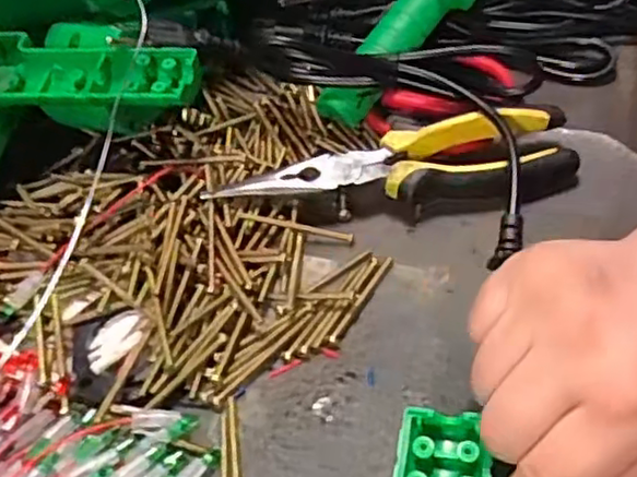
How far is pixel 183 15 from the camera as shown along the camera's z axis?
1.448 feet

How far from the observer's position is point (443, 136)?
382mm

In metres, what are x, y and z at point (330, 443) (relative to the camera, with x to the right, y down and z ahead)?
(0.005, 0.081, 0.285)

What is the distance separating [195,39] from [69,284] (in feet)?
0.478

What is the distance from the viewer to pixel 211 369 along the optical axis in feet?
1.046

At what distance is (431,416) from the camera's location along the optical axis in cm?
25.8

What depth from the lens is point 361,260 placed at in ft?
1.149

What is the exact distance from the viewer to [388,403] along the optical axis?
0.953 feet

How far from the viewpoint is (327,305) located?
1.079 ft

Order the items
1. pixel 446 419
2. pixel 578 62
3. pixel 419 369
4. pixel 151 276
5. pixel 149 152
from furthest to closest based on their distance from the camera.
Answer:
pixel 578 62, pixel 149 152, pixel 151 276, pixel 419 369, pixel 446 419

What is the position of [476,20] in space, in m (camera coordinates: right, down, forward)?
(0.105, -0.145, 0.462)

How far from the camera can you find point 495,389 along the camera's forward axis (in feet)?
0.771

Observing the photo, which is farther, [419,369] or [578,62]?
[578,62]

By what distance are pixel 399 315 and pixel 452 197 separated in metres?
0.077

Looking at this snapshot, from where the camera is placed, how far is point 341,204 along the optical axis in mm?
377

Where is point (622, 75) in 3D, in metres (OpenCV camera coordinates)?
(0.199, -0.107, 0.446)

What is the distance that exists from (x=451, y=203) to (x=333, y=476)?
6.17 inches

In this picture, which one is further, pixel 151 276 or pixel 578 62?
pixel 578 62

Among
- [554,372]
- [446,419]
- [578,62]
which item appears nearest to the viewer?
[554,372]

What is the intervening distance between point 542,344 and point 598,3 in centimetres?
33.7

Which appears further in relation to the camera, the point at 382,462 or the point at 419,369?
the point at 419,369

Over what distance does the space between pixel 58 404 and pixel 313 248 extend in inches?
5.20

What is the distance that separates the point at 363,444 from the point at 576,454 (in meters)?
0.095
